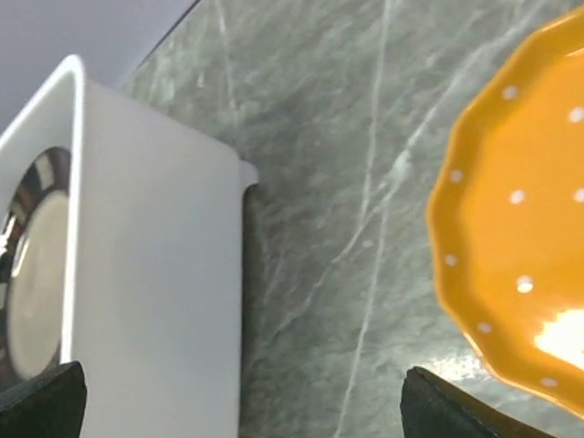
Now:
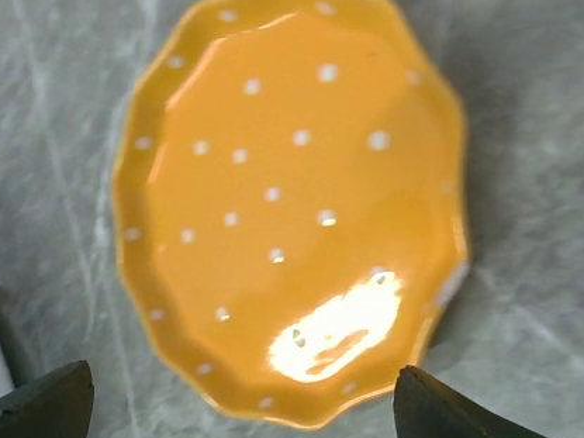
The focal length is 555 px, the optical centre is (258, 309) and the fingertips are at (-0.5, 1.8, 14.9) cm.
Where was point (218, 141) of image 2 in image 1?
out of view
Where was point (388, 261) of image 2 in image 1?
out of view
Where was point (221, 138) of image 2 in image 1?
out of view
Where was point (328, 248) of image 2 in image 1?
out of view
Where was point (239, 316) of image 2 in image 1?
[544, 290]
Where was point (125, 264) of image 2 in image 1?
[435, 202]
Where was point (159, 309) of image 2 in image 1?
[454, 256]
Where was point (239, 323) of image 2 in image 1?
[542, 297]
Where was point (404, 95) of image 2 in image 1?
out of view
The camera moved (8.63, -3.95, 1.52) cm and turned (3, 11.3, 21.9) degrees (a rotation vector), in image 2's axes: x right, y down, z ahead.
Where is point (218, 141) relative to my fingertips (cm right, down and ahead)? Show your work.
Match in image 1: out of view, so can't triangulate
Estimated depth ~ 27.1 cm
Right of the camera = (x - centre x) * depth / focal length = (218 - 258) * 27.1 / 555 = -2.0 cm
Down from the camera = (y - centre y) * depth / focal length = (141 - 309) * 27.1 / 555 = -8.2 cm
From the fingertips = (right, down, depth) - fingertips = (-2.0, -8.2, 27.1) - (-0.5, 1.8, 14.9) = (-1.5, -10.0, 12.2) cm
Between the fingers? no
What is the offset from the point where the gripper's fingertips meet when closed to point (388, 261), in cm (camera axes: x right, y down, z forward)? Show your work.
Match in image 1: out of view, so can't triangulate
Estimated depth ~ 22.4 cm
Right of the camera = (x - centre x) * depth / focal length = (388 - 258) * 22.4 / 555 = 5.2 cm
Down from the camera = (y - centre y) * depth / focal length = (261 - 309) * 22.4 / 555 = -1.9 cm
From the fingertips = (right, down, depth) - fingertips = (5.2, -1.9, 22.4) - (-0.5, 1.8, 14.9) = (5.7, -3.7, 7.5) cm
Between the fingers? no
